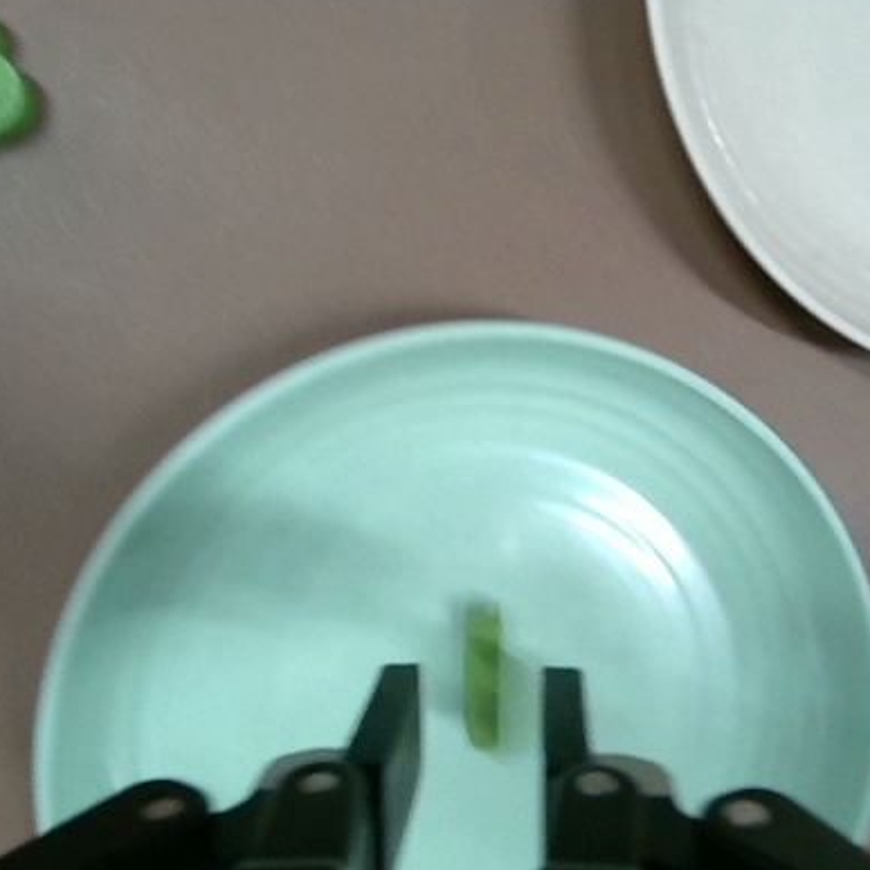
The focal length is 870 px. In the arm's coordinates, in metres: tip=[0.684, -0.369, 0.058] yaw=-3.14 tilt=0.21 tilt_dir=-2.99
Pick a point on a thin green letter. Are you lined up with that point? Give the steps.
Thin green letter: at (479, 671)
Spot straight below the gripper: (448, 647)
Error right in the image ≈ 0.006 m
Error up in the image ≈ -0.004 m
Image right, in the arm's axes = (cos(yaw), sin(yaw)) = (cos(-3.14), sin(-3.14)) = (-1.000, -0.002)
Image up, in the arm's axes = (-sin(yaw), cos(yaw)) = (0.002, -1.000)
Move = error right × image right + error up × image up = 0.006 × (-1.000, -0.002) + (-0.004) × (0.002, -1.000) = (-0.006, 0.004) m
Target = tip + move = (0.684, -0.369) + (-0.006, 0.004) = (0.678, -0.365) m
Distance to move = √((-0.006)² + 0.004²) = 0.007 m
Lined up (within 0.02 m)? 0.007 < 0.02, so yes
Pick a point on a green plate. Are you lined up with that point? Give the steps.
Green plate: at (257, 518)
Spot straight below the gripper: (448, 647)
Error right in the image ≈ -0.045 m
Error up in the image ≈ 0.036 m
Image right, in the arm's axes = (cos(yaw), sin(yaw)) = (cos(-3.14), sin(-3.14)) = (-1.000, -0.002)
Image up, in the arm's axes = (-sin(yaw), cos(yaw)) = (0.002, -1.000)
Move = error right × image right + error up × image up = -0.045 × (-1.000, -0.002) + 0.036 × (0.002, -1.000) = (0.045, -0.036) m
Target = tip + move = (0.684, -0.369) + (0.045, -0.036) = (0.729, -0.405) m
Distance to move = √(0.045² + (-0.036)²) = 0.058 m
Lined up (within 0.02 m)? 0.058 ≥ 0.02, so no
